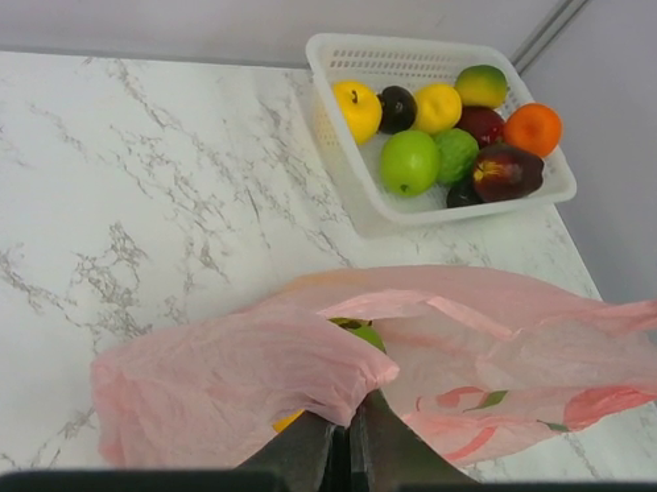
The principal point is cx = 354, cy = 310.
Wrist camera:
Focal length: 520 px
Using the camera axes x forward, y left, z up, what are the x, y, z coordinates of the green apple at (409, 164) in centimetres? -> (63.8, -6.8, 18.1)
